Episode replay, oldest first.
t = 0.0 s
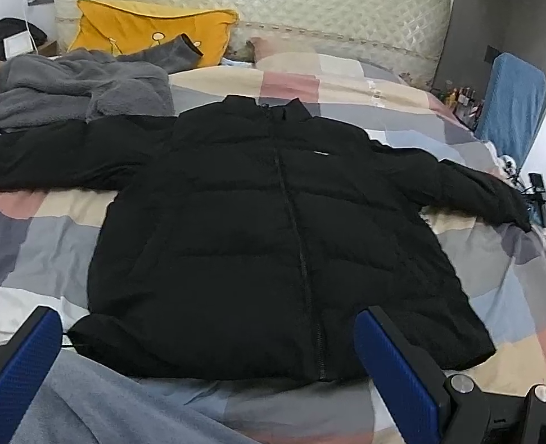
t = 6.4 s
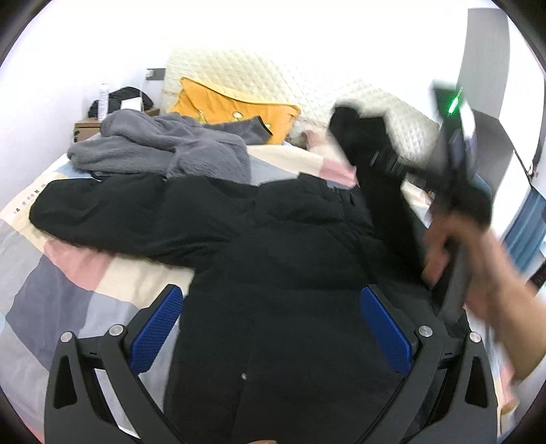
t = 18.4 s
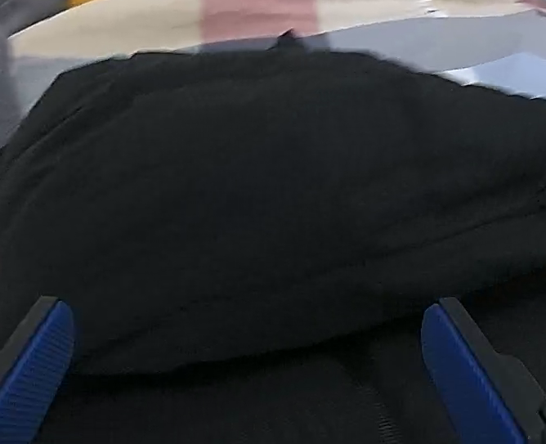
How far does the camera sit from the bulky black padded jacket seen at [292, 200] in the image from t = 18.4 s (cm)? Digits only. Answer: 25.6
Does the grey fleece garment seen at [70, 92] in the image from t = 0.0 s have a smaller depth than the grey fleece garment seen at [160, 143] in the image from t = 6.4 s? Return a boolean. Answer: false
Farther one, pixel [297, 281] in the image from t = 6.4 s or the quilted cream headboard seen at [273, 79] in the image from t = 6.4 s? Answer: quilted cream headboard seen at [273, 79] in the image from t = 6.4 s
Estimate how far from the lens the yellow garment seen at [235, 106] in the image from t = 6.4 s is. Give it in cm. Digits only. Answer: 86.0
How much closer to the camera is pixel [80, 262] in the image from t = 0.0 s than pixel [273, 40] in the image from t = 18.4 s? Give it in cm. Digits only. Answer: 22.2
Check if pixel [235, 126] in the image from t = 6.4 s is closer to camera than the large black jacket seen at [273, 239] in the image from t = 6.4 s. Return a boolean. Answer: false
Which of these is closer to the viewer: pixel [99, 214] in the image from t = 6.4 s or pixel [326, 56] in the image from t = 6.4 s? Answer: pixel [99, 214] in the image from t = 6.4 s
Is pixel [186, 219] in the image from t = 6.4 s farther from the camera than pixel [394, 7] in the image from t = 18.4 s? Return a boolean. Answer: false
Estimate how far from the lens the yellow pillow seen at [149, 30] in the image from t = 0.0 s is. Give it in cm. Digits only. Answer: 106.0
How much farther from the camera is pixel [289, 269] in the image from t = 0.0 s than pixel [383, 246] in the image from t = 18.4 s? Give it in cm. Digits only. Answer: 15.3
